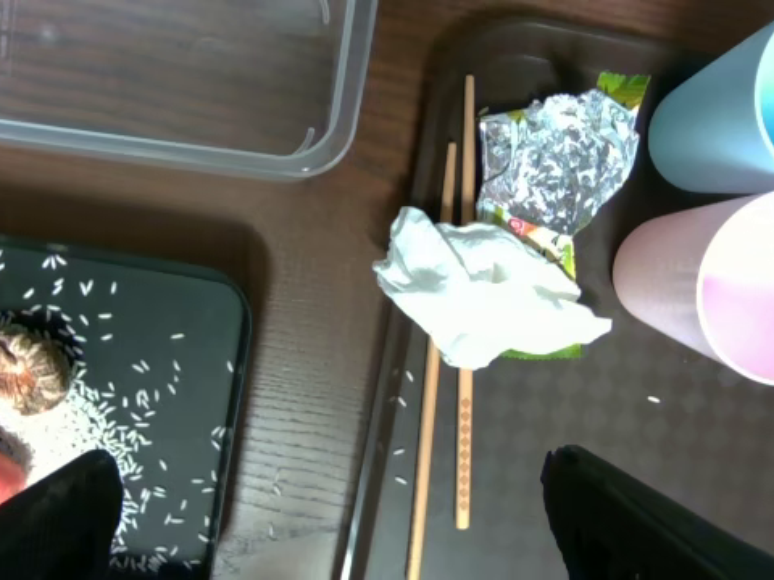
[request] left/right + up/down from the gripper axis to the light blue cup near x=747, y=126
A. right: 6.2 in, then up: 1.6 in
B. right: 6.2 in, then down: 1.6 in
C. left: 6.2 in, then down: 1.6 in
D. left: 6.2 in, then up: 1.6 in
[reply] A
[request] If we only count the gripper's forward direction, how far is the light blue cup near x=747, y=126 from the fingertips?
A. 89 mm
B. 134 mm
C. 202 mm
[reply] B
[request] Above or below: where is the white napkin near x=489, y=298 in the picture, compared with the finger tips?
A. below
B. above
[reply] B
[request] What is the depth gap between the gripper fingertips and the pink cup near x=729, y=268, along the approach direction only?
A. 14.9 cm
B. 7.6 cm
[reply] A
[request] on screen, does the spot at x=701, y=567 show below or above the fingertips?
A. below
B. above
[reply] A
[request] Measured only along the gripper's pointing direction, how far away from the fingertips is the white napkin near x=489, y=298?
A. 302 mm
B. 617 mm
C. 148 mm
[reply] C
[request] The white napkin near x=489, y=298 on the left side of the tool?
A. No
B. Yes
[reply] A
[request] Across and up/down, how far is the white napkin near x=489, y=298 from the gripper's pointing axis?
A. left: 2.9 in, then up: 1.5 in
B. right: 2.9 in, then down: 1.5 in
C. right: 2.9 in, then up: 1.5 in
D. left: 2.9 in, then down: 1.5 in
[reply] B
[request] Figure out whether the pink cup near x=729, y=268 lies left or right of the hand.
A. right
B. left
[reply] A
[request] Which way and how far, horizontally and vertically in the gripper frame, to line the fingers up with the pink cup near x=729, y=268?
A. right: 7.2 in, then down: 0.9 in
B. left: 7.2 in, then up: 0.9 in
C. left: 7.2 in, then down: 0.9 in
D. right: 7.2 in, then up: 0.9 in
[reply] A
